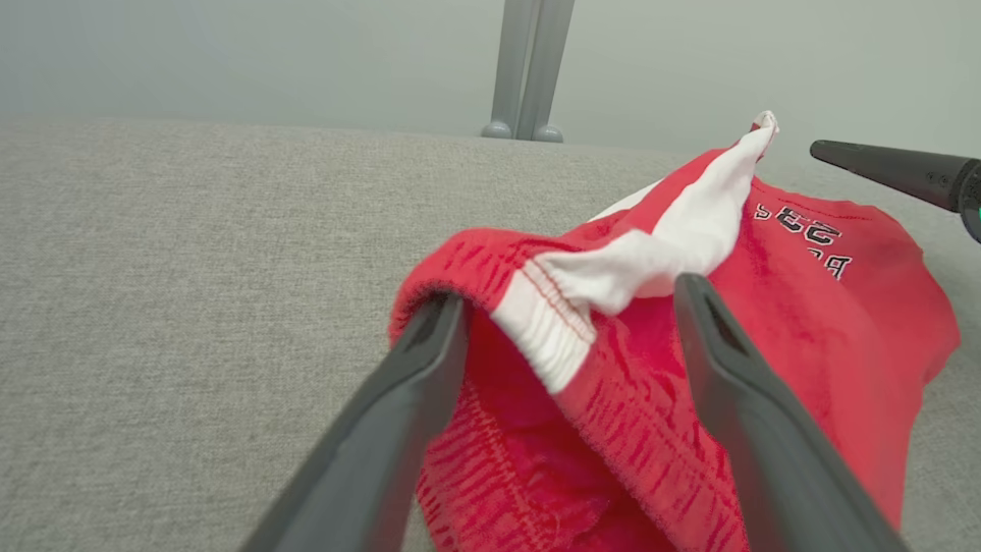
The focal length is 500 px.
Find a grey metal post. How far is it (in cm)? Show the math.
Position in the image: (535, 13)
Edges: (502, 19), (569, 28)
Span in the image = √((569 − 502)² + (28 − 19)²) = 68 px
Physical span ≈ 7.8 cm
Distance = focal length × physical span / span in the image = 500 × 7.8 / 68 = 57.4 cm
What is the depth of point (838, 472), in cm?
6.4
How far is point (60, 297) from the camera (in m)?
0.175
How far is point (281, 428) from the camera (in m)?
0.156
